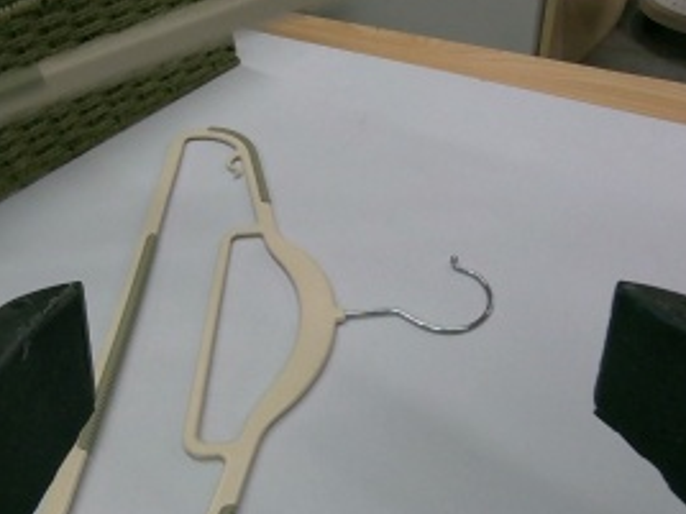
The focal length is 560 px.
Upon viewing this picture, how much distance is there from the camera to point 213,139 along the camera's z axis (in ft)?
1.43

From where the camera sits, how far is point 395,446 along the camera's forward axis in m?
0.24

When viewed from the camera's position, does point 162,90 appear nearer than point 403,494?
No

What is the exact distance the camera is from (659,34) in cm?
179.4

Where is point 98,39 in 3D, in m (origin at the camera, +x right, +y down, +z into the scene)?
(-0.190, -0.169, 0.418)

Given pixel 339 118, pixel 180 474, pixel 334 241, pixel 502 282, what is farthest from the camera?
pixel 339 118

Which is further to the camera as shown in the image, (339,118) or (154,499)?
(339,118)

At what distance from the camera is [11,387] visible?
0.211 ft

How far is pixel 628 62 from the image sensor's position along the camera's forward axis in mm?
1690

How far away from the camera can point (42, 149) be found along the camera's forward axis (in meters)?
0.41

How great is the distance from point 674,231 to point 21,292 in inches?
14.94

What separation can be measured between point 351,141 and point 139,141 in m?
0.18

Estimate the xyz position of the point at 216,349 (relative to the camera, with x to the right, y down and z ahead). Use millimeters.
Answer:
(-66, 48, 283)

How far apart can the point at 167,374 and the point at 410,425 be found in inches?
4.82

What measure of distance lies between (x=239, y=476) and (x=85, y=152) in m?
0.33

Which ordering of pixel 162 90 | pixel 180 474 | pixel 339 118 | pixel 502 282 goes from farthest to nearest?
1. pixel 162 90
2. pixel 339 118
3. pixel 502 282
4. pixel 180 474

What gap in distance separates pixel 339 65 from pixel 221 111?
4.71 inches

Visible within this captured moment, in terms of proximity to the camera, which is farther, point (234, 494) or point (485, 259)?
point (485, 259)

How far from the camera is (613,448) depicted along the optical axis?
0.754 ft

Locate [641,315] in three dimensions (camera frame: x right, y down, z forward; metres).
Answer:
(0.044, 0.009, 0.087)

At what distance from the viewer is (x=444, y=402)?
0.25 m

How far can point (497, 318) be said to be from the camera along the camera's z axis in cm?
28.4

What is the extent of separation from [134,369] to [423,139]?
0.834 ft
